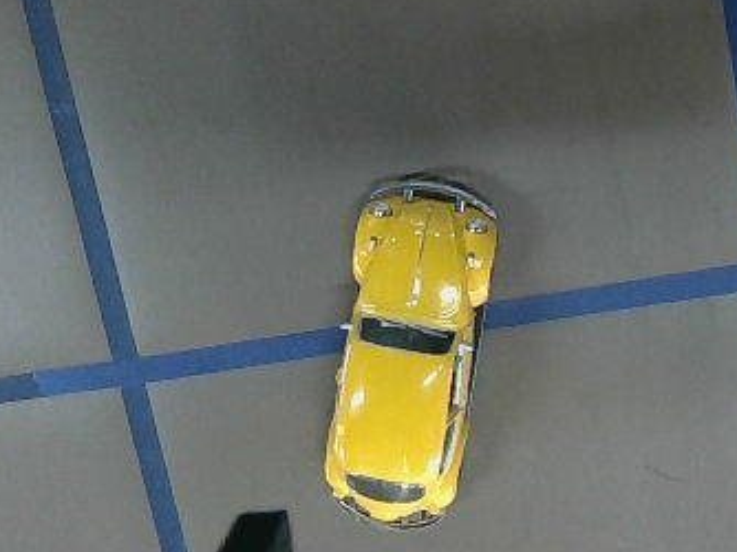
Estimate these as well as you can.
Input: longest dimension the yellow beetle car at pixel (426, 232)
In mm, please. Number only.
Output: 121
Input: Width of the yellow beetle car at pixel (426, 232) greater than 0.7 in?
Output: yes
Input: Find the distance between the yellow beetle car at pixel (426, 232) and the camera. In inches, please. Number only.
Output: 13.3
